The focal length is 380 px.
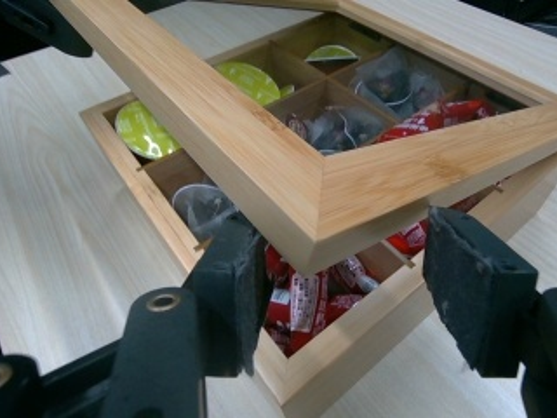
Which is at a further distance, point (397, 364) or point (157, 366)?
point (397, 364)

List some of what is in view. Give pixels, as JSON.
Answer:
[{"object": "lid", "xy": [336, 187]}]

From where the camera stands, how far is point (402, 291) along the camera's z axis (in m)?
0.157

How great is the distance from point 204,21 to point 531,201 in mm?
445

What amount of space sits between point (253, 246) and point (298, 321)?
0.092 metres

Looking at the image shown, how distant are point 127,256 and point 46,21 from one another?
0.485 feet

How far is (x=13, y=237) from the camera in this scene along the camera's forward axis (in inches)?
11.58

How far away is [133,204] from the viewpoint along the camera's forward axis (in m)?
0.305

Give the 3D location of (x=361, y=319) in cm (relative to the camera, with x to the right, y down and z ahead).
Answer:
(3.4, 4.5, 15.1)

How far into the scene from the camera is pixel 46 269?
274 millimetres

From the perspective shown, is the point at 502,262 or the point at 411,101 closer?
the point at 502,262

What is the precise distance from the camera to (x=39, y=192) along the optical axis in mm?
323

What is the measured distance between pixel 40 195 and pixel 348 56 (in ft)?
0.875

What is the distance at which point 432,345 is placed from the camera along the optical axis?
0.699ft

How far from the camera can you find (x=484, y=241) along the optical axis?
2.94 inches

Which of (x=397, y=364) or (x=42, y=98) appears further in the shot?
(x=42, y=98)

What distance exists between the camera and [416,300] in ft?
0.566

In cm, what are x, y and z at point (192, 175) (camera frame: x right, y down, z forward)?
(-5.3, -2.1, 24.1)
